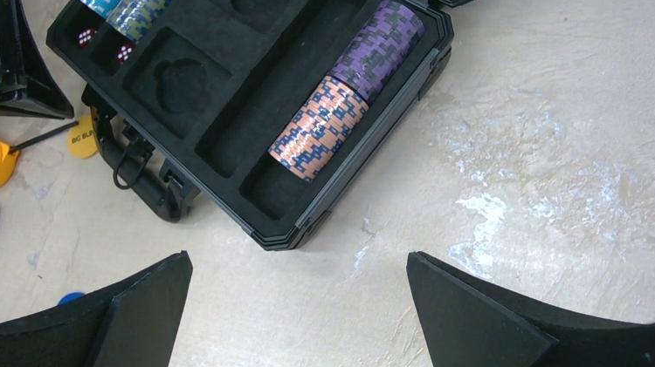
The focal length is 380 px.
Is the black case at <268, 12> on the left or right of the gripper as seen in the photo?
Left
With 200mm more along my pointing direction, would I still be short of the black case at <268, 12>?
Yes
